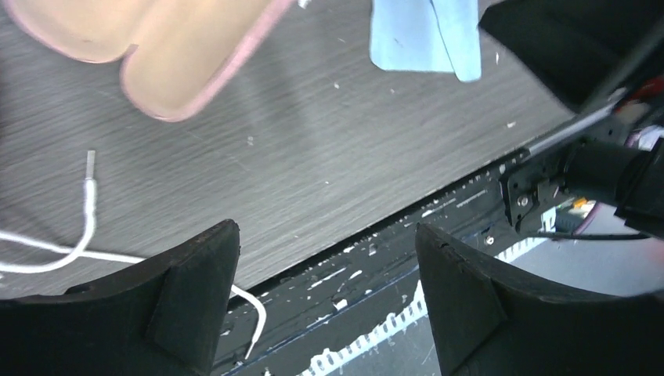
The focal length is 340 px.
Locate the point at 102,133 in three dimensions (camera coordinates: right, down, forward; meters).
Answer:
(-0.148, -0.037, 0.217)

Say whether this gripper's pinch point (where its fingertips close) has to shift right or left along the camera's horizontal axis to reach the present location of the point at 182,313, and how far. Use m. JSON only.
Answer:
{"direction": "left", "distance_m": 0.039}

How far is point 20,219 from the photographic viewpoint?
21.5 centimetres

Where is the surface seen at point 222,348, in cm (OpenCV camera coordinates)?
(-9.7, 14.1, 29.8)

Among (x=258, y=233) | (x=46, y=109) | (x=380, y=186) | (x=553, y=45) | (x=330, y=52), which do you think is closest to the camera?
(x=553, y=45)

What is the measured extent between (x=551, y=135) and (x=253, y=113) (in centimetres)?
31.6

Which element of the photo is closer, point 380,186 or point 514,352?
point 514,352

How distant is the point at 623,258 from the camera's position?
0.49 m

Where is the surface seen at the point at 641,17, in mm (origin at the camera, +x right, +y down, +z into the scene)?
(122, -68, 132)

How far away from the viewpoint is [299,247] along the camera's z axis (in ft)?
0.97

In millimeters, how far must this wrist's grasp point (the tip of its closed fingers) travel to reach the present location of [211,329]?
60

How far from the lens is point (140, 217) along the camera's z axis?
9.47 inches

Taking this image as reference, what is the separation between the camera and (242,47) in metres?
0.19

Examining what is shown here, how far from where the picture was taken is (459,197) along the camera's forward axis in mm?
341

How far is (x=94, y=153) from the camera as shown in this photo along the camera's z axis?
0.715 ft

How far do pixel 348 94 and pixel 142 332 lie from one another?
228 mm

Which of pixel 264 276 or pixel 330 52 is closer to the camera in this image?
pixel 330 52

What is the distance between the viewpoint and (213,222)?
0.854 ft

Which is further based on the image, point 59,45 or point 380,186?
point 380,186

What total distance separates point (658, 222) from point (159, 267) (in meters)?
0.37

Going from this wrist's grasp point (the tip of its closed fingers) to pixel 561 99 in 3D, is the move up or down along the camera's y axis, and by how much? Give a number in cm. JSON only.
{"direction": "up", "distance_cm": 6.0}

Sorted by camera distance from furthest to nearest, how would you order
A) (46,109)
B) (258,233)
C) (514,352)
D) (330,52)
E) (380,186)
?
(380,186) → (258,233) → (330,52) → (46,109) → (514,352)

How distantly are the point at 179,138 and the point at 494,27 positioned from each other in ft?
0.68

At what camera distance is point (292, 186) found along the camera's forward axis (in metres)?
0.28

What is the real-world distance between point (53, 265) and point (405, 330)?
321 mm

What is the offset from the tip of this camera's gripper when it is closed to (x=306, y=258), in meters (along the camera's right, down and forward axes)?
(-0.020, 0.044, 0.156)
